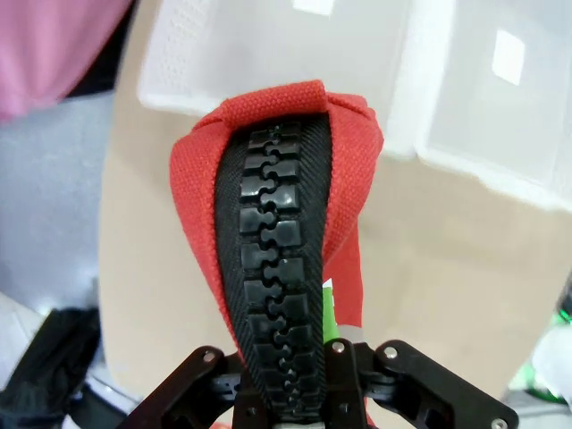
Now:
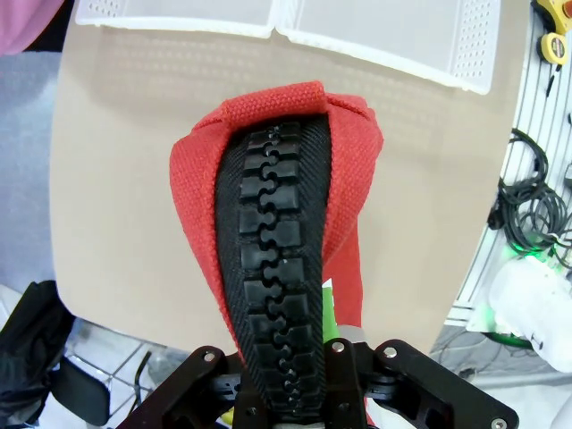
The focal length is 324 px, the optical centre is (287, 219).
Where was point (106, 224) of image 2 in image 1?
[173, 318]
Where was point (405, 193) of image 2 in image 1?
[491, 294]
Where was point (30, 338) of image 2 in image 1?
[52, 367]
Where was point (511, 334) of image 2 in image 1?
[548, 390]
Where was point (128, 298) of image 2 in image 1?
hidden
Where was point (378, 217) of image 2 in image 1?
[464, 317]
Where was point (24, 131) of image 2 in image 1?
[46, 152]
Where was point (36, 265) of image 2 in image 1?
[56, 289]
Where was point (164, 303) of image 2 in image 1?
hidden
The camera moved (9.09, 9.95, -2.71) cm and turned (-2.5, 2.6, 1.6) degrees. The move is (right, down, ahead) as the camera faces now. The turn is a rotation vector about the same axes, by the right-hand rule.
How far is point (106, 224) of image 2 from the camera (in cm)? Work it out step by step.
Match in image 1: (173, 318)
Lens distortion: too large to triangulate
Depth by eye ≈ 38.7 cm
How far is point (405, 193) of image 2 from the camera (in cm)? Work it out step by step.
Match in image 1: (491, 294)
Lens distortion: too large to triangulate
Depth by eye ≈ 37.1 cm
